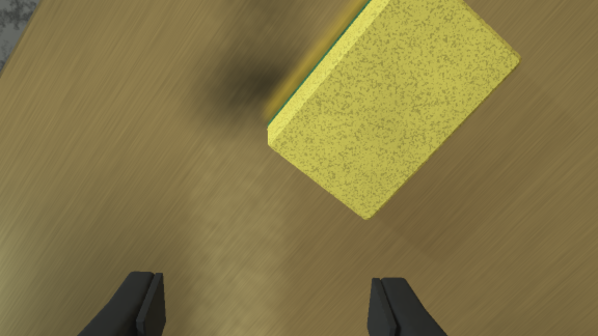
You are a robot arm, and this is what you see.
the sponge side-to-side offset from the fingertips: right: 5.5 cm
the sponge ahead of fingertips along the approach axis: 9.6 cm
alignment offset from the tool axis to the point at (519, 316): right: 15.6 cm, then down: 9.8 cm
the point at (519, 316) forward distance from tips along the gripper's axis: 13.2 cm
